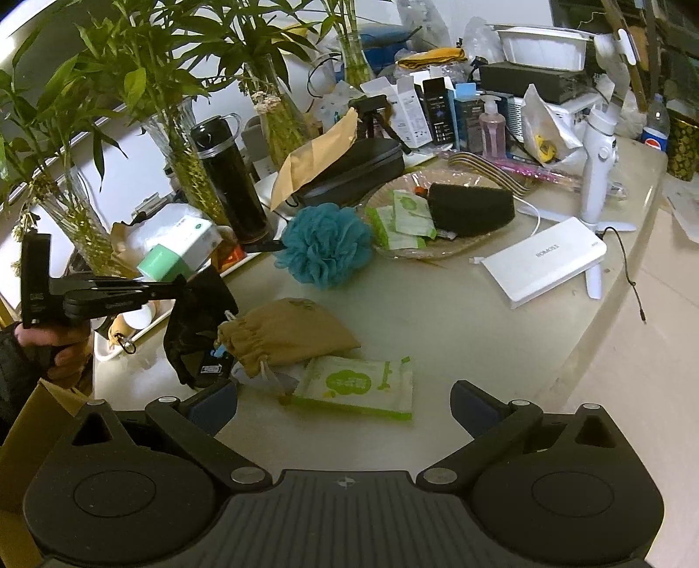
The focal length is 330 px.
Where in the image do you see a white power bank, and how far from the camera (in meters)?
(545, 261), 0.334 meters

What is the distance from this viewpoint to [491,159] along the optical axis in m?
0.525

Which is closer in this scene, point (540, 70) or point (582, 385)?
point (582, 385)

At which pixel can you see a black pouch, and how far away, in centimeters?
(467, 209), 40.3 centimeters

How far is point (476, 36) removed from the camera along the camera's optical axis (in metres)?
0.638

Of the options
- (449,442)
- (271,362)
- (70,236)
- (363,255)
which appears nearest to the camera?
(449,442)

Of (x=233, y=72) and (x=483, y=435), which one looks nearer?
(x=483, y=435)

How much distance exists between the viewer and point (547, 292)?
342 millimetres

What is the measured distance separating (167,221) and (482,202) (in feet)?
1.834

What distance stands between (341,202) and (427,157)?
242mm

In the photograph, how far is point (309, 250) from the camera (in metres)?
0.382

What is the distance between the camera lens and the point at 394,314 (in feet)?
1.254

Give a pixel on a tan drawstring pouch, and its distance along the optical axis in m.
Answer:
(288,336), 0.315 m

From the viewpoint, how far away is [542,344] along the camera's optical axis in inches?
11.91

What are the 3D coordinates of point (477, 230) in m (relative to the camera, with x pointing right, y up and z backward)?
(0.176, 0.098, -0.409)

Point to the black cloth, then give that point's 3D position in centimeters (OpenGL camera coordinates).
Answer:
(196, 323), at (-17.5, -2.4, -35.5)

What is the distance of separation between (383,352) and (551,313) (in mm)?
201

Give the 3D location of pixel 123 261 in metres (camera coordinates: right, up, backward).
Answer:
(-0.439, 0.081, -0.533)

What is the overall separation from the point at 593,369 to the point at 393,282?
0.284 metres

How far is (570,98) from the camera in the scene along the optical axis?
1.609 feet

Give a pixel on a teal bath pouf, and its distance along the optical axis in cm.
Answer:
(323, 244), 38.9 cm

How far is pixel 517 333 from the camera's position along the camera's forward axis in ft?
1.049
